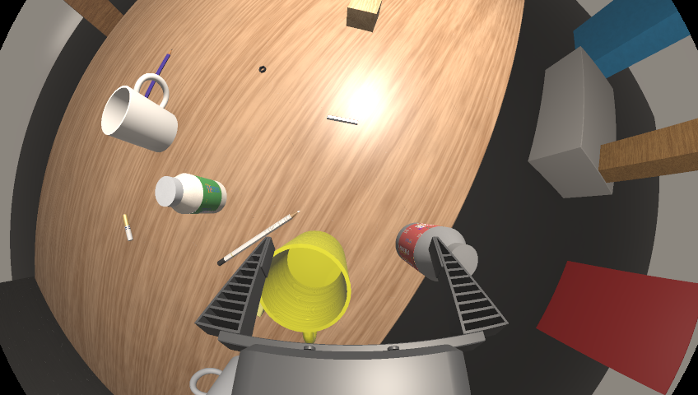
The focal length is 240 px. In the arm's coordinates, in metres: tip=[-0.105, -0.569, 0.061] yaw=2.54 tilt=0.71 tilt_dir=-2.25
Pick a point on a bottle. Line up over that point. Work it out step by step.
Bottle: at (419, 242)
Going straight down, the gripper lands at: (344, 227)
Offset right in the picture ≈ 0.068 m
Offset up in the picture ≈ -0.009 m
Picture right, in the arm's axes = (cos(yaw), sin(yaw)) = (cos(2.54), sin(2.54)) = (-0.824, 0.566)
Picture up, in the arm's axes = (-sin(yaw), cos(yaw)) = (-0.566, -0.824)
Move = offset right × picture right + offset up × picture up = 0.068 × (-0.824, 0.566) + (-0.009) × (-0.566, -0.824) = (-0.051, 0.046) m
Target = tip + move = (-0.105, -0.569) + (-0.051, 0.046) = (-0.156, -0.523) m
Length of the move = √((-0.051)² + 0.046²) = 0.069 m
Lined up to begin with (within 0.02 m)? 0.069 ≥ 0.02, so no
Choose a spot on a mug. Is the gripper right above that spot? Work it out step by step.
Mug: at (307, 284)
Going straight down, the gripper lands at: (344, 227)
Offset right in the picture ≈ -0.047 m
Offset up in the picture ≈ -0.072 m
Picture right, in the arm's axes = (cos(yaw), sin(yaw)) = (cos(2.54), sin(2.54)) = (-0.824, 0.566)
Picture up, in the arm's axes = (-sin(yaw), cos(yaw)) = (-0.566, -0.824)
Move = offset right × picture right + offset up × picture up = -0.047 × (-0.824, 0.566) + (-0.072) × (-0.566, -0.824) = (0.079, 0.033) m
Target = tip + move = (-0.105, -0.569) + (0.079, 0.033) = (-0.026, -0.536) m
Length of the move = √(0.079² + 0.033²) = 0.086 m
Lined up (within 0.02 m)? 0.086 ≥ 0.02, so no
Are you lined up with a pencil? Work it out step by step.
Pencil: at (257, 238)
Going straight down, the gripper lands at: (344, 227)
Offset right in the picture ≈ -0.110 m
Offset up in the picture ≈ -0.013 m
Picture right, in the arm's axes = (cos(yaw), sin(yaw)) = (cos(2.54), sin(2.54)) = (-0.824, 0.566)
Picture up, in the arm's axes = (-sin(yaw), cos(yaw)) = (-0.566, -0.824)
Move = offset right × picture right + offset up × picture up = -0.110 × (-0.824, 0.566) + (-0.013) × (-0.566, -0.824) = (0.098, -0.052) m
Target = tip + move = (-0.105, -0.569) + (0.098, -0.052) = (-0.007, -0.621) m
Length of the move = √(0.098² + (-0.052)²) = 0.111 m
Lined up (within 0.02 m)? 0.111 ≥ 0.02, so no
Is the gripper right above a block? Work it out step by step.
Block: at (363, 14)
Going straight down, the gripper lands at: (344, 227)
Offset right in the picture ≈ 0.026 m
Offset up in the picture ≈ 0.303 m
Picture right, in the arm's axes = (cos(yaw), sin(yaw)) = (cos(2.54), sin(2.54)) = (-0.824, 0.566)
Picture up, in the arm's axes = (-sin(yaw), cos(yaw)) = (-0.566, -0.824)
Move = offset right × picture right + offset up × picture up = 0.026 × (-0.824, 0.566) + 0.303 × (-0.566, -0.824) = (-0.193, -0.235) m
Target = tip + move = (-0.105, -0.569) + (-0.193, -0.235) = (-0.298, -0.804) m
Length of the move = √((-0.193)² + (-0.235)²) = 0.304 m
Lined up (within 0.02 m)? 0.304 ≥ 0.02, so no
